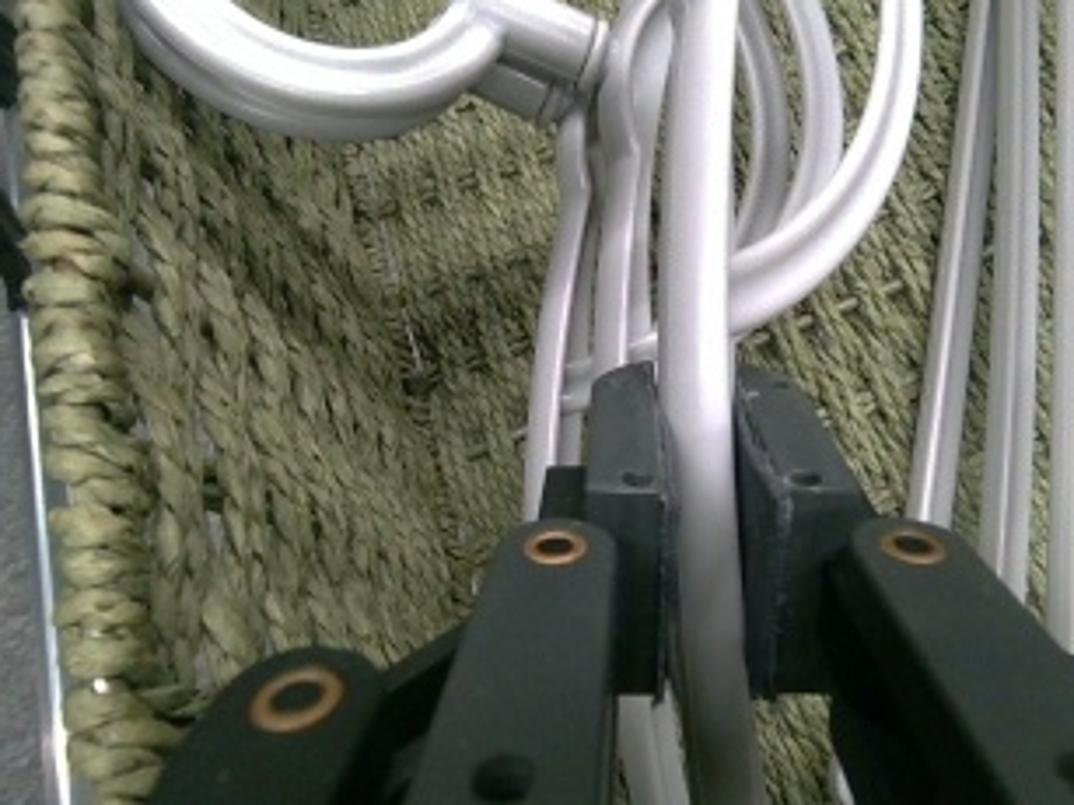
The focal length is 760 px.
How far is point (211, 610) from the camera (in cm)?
8.5
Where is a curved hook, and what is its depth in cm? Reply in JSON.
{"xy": [512, 43], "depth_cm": 13.3}
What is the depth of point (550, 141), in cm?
21.6
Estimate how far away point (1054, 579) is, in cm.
16.5
